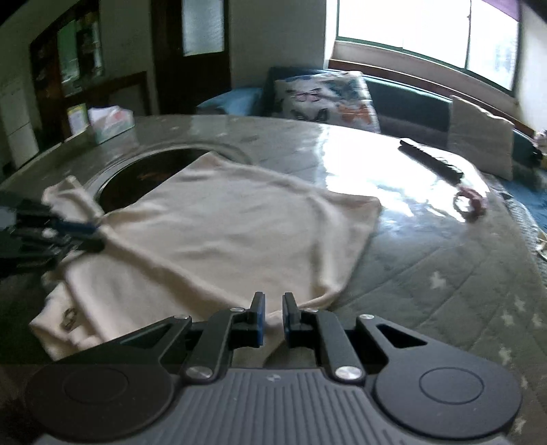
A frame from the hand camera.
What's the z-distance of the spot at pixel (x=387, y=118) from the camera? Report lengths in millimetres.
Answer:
~1539mm
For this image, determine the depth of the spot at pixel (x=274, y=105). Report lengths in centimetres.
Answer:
~156.5cm
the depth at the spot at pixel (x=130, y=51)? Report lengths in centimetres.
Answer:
~178.2cm
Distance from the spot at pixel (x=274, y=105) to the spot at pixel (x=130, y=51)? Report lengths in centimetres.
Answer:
~181.2cm
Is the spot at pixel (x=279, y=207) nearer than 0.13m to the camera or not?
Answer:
Nope
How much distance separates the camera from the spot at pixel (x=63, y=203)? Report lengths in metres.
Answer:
~0.315m
